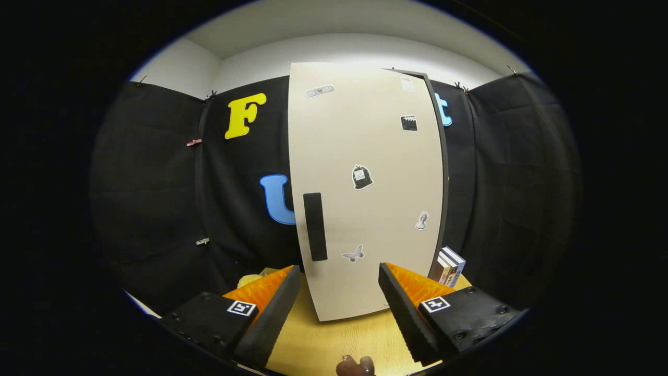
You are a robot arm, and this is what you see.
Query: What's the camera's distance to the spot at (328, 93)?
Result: 0.273m
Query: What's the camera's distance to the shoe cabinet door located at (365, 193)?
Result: 0.316m
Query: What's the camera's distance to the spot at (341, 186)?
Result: 0.304m
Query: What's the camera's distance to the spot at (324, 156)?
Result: 0.289m
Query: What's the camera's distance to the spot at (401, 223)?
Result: 0.346m
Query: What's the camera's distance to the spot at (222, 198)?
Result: 0.792m
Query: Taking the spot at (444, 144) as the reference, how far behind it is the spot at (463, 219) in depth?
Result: 0.510m
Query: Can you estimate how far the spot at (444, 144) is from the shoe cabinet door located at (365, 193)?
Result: 0.248m
